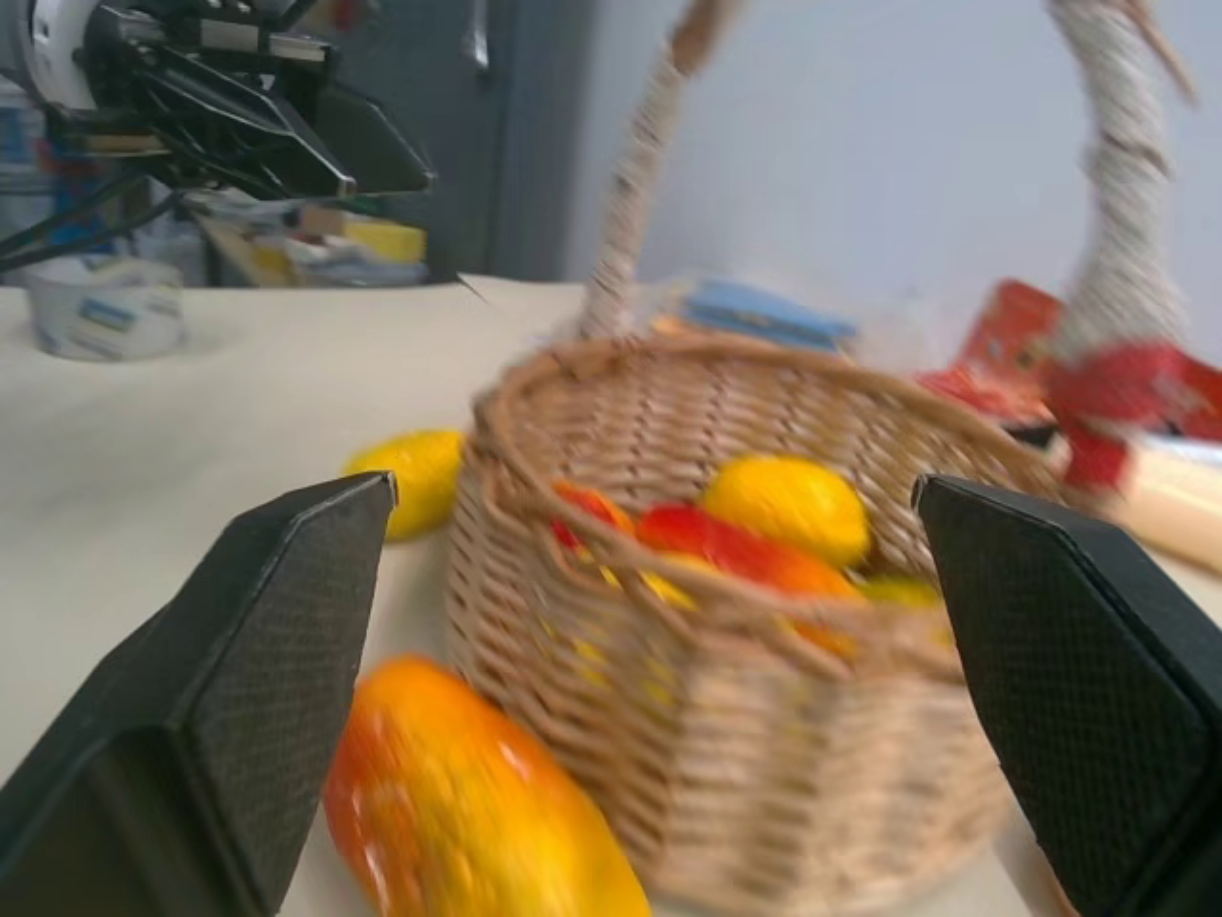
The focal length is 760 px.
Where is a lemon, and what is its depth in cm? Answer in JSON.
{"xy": [795, 501], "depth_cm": 31.5}
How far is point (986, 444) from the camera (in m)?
0.288
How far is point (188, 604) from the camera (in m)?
0.064
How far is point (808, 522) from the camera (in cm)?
31.1
